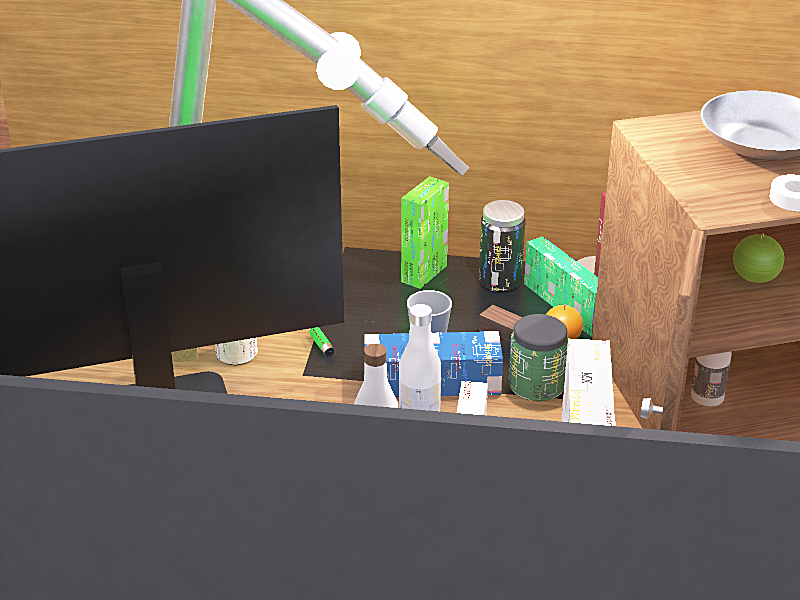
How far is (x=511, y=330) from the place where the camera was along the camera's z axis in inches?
89.38

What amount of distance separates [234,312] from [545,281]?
57.8 centimetres

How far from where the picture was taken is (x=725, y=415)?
2134mm

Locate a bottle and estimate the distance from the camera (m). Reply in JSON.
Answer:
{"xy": [710, 378], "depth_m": 2.124}

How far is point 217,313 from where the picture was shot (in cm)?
206.3

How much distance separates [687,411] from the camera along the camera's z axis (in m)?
2.142

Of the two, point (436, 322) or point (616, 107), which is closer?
point (436, 322)

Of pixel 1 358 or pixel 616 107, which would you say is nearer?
pixel 1 358

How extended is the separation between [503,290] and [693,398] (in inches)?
15.92

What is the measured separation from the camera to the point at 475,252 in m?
2.780

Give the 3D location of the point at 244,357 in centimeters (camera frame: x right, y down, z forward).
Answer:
(-24.6, 9.1, 224.3)

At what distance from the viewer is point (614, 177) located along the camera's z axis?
2.094 m

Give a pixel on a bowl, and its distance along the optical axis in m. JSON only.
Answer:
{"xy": [755, 123], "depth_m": 2.053}

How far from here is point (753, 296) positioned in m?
2.047

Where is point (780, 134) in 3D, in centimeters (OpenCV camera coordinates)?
(54.4, -23.7, 202.9)

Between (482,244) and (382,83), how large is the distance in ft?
1.236

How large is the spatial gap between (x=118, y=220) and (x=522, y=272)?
0.807 m

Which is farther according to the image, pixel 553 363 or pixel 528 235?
pixel 528 235

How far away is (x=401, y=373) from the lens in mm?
2019
